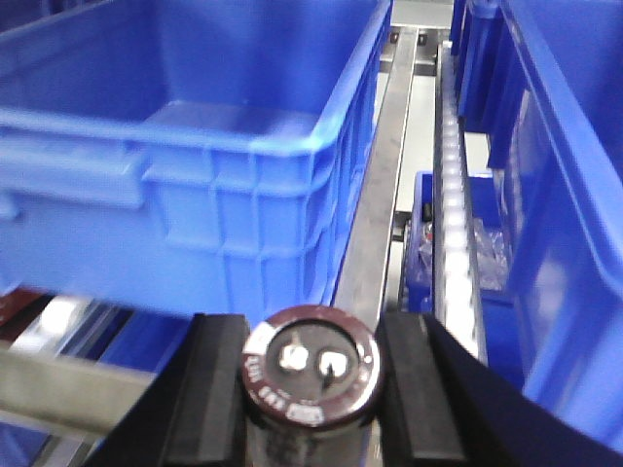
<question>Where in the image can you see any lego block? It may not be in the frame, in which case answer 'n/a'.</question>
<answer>n/a</answer>
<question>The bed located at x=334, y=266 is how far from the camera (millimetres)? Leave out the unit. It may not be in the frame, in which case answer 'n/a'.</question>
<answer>n/a</answer>
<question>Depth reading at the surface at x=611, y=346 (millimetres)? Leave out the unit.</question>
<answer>221</answer>
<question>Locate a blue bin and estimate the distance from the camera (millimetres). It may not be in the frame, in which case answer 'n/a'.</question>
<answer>x=195, y=185, 294 mm</answer>
